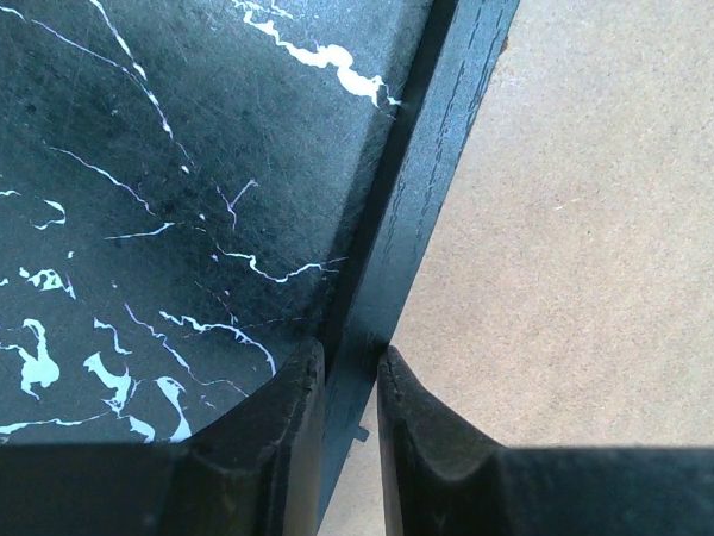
| the brown backing board located at column 672, row 263 approach depth from fingertips | 1.5 inches |
| TCP lateral offset to the brown backing board located at column 672, row 263 | Right by 4.3 inches |
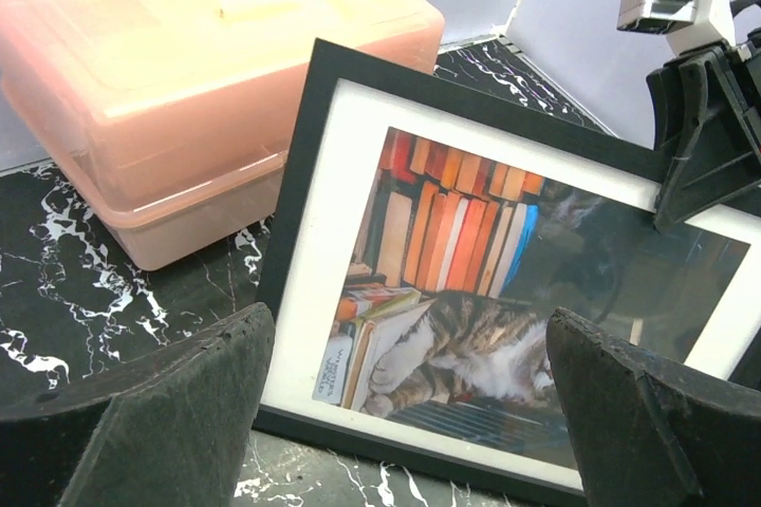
| the peach box located at column 178, row 117 approach depth from fingertips | 9.3 inches |
| TCP lateral offset to the peach box located at column 178, row 117 | Left by 7.4 inches |
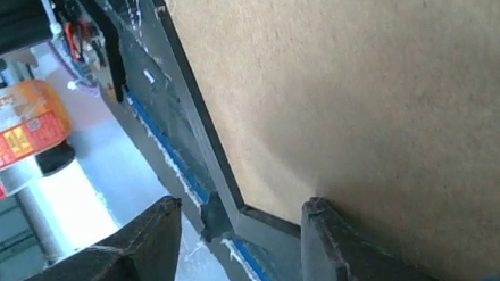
| TCP lateral offset to the board located at column 463, row 41 | Right by 1.6 inches |
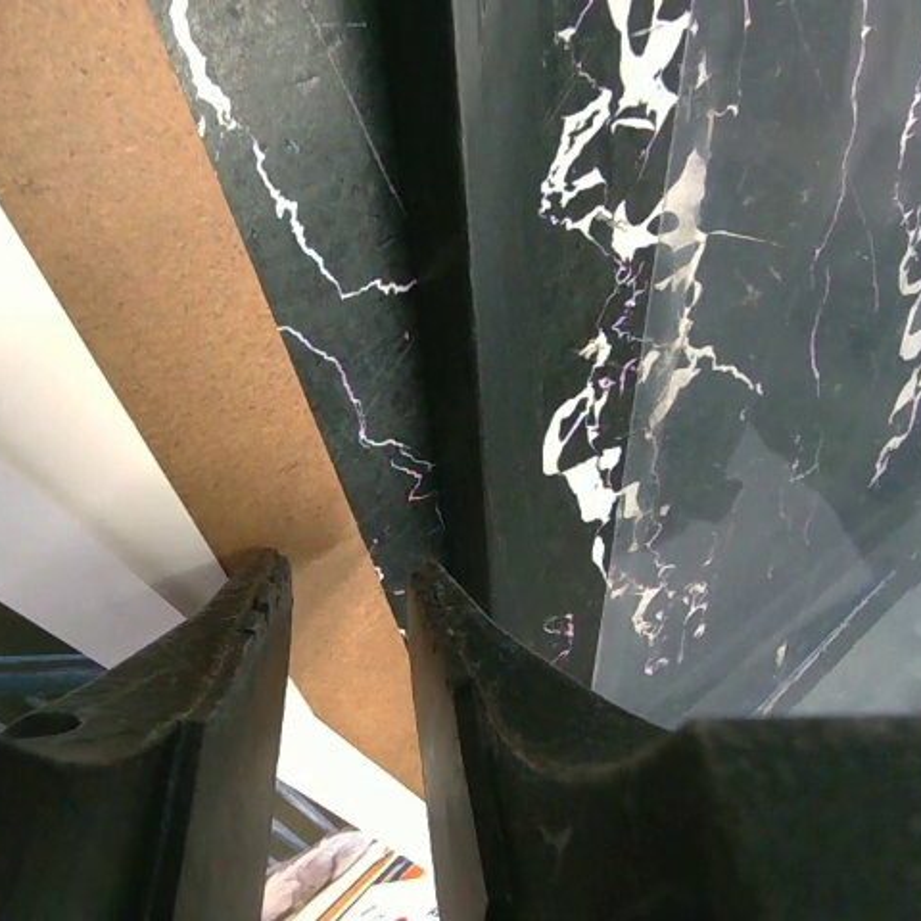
| TCP lateral offset to the brown backing board located at column 98, row 250 | Left by 1.2 inches |
